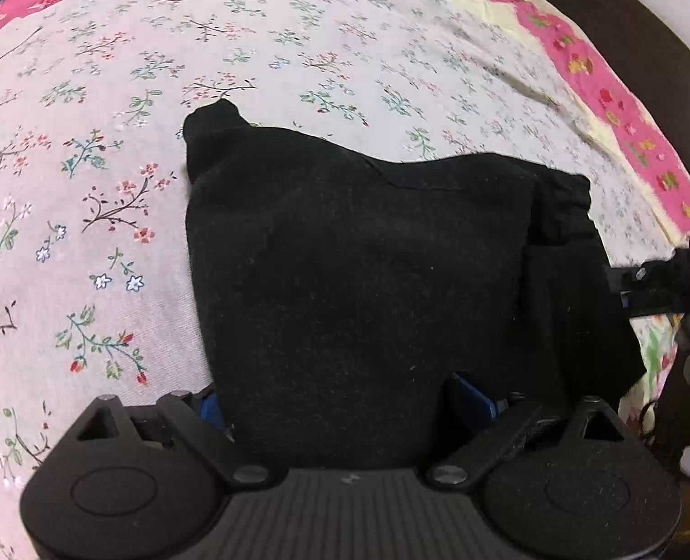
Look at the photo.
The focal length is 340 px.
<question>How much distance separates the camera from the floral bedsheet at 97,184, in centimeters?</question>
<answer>14 centimeters</answer>
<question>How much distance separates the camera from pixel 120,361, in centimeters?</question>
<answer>11 centimeters</answer>
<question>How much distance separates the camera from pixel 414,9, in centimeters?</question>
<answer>43 centimeters</answer>
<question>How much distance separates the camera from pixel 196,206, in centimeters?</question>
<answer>14 centimeters</answer>
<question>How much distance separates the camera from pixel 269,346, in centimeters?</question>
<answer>12 centimeters</answer>
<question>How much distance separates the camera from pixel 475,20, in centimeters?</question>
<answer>48 centimeters</answer>
